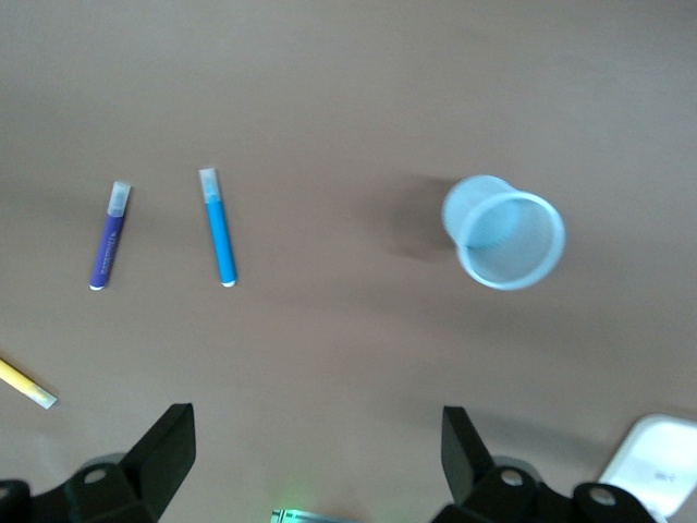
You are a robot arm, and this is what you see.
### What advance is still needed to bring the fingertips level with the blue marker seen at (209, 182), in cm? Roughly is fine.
29 centimetres

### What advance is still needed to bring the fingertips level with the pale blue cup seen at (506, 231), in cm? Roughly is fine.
30 centimetres

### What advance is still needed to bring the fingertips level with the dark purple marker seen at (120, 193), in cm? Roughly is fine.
29 centimetres

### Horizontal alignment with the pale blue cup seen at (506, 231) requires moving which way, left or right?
right

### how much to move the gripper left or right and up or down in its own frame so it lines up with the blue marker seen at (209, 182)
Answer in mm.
135 millimetres to the left and 111 millimetres up

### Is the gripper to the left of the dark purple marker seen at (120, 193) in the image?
no

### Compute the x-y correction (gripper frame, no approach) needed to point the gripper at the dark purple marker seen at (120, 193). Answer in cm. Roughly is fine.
23 centimetres to the left and 10 centimetres up

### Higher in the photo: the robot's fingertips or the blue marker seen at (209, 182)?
the blue marker seen at (209, 182)

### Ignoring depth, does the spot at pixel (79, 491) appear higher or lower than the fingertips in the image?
lower

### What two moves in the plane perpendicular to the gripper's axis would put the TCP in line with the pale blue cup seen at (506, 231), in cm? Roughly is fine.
18 centimetres to the right and 6 centimetres up

